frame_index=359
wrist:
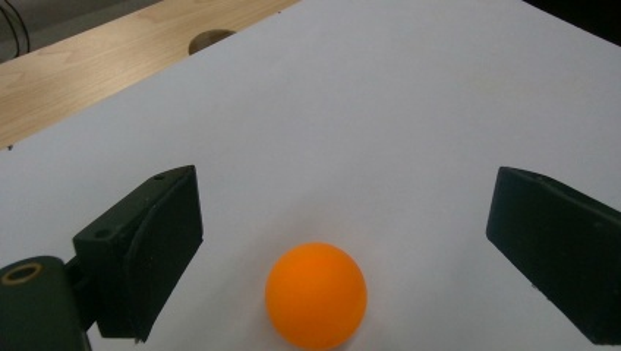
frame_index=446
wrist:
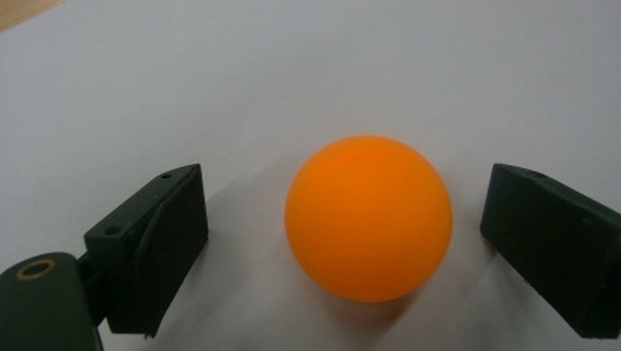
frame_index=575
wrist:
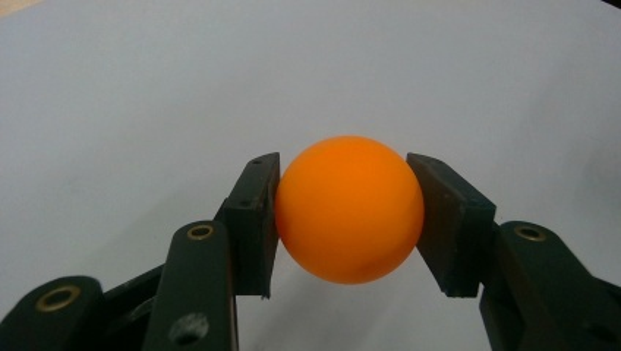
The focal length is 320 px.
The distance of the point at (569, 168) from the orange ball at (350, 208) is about 19 centimeters.
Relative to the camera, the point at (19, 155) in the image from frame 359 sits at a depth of 17 centimeters.
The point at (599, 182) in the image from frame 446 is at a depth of 10 centimeters.
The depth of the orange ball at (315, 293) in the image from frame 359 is 11 centimeters.
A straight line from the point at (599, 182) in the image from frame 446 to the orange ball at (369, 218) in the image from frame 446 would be 9 centimeters long.
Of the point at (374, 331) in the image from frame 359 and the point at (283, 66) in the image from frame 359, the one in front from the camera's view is the point at (374, 331) in the image from frame 359.
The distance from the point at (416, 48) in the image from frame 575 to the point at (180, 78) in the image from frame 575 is 16 centimeters.
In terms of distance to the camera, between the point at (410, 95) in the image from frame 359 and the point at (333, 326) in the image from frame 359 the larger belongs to the point at (410, 95) in the image from frame 359.
